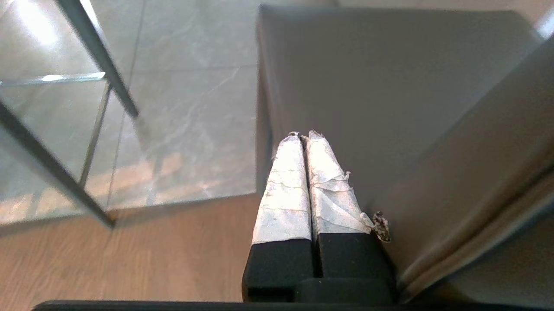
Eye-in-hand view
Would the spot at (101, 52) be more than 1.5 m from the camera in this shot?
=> no
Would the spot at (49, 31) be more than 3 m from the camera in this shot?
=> no
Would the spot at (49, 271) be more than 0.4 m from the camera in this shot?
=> yes
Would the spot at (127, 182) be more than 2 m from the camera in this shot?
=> no
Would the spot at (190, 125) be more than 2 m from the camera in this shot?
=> no
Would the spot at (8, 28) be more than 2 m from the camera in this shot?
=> no
